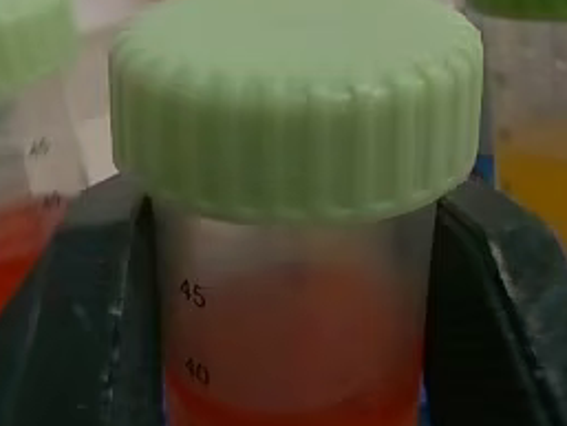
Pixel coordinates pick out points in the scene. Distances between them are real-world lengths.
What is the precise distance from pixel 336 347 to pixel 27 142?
0.072m

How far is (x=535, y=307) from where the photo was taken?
71mm

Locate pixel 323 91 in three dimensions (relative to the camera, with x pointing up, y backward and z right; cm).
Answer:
(0.9, -6.8, 0.3)

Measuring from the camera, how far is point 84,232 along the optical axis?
8.0 cm

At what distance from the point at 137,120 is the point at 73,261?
0.044ft

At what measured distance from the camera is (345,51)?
0.239 feet

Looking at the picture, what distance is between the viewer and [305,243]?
0.076 meters

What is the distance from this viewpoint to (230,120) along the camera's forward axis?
69 mm

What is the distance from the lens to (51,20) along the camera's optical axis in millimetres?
128

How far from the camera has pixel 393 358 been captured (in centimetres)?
8.6

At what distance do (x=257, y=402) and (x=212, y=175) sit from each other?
0.025 metres

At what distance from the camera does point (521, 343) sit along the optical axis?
69 mm

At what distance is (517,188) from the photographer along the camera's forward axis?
0.141 m

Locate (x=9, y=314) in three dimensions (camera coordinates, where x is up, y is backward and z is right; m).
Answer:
(-0.008, -0.070, -0.022)

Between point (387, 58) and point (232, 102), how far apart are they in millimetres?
13

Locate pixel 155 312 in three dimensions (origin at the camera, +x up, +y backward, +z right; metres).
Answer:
(-0.009, -0.086, -0.012)

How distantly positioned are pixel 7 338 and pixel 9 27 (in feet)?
0.226

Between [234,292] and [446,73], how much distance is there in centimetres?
2.7
